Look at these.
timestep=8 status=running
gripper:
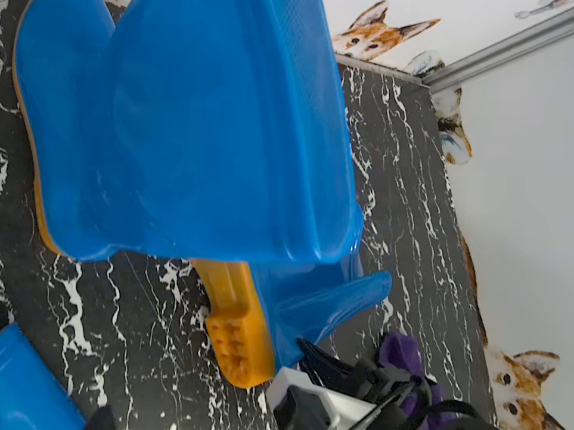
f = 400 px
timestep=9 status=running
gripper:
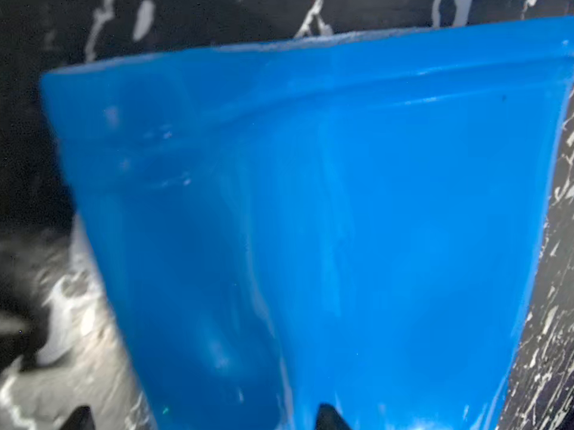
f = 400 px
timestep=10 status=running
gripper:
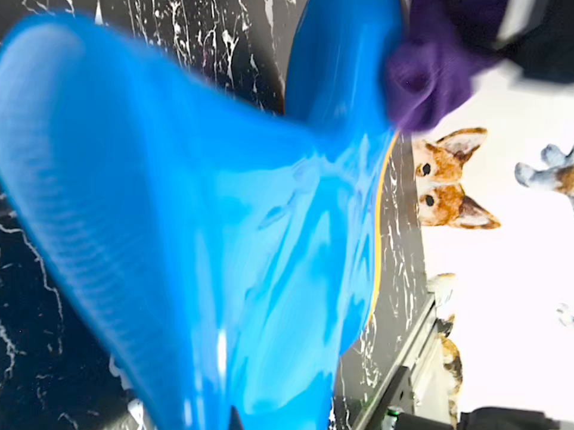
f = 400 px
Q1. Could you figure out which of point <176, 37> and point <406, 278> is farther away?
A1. point <406, 278>

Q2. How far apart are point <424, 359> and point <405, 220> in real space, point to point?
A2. 19.4 centimeters

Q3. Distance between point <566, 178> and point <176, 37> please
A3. 59.3 centimeters

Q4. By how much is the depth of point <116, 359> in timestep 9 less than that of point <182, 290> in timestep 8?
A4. 28.9 centimeters

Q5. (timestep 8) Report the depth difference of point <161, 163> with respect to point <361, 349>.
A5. -37.2 centimeters

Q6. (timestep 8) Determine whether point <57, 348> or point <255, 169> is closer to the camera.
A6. point <255, 169>

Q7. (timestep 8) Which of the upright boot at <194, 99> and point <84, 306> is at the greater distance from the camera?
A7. point <84, 306>

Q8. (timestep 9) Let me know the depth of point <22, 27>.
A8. 6.7 centimeters

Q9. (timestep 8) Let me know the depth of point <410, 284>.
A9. 67.1 centimeters

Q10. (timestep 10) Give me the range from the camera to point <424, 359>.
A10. 63.1 centimeters

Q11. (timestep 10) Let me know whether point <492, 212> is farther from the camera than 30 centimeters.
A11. yes

